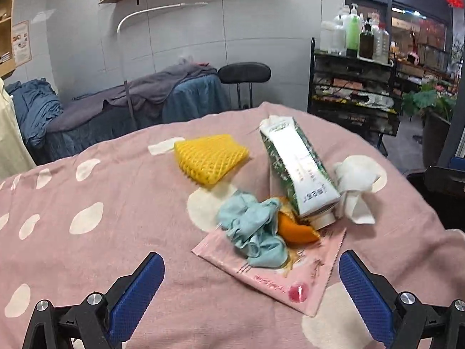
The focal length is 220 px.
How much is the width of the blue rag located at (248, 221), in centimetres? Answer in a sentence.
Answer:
That'd be about 5.0 cm.
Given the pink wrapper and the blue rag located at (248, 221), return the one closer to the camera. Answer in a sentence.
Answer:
I'd say the pink wrapper.
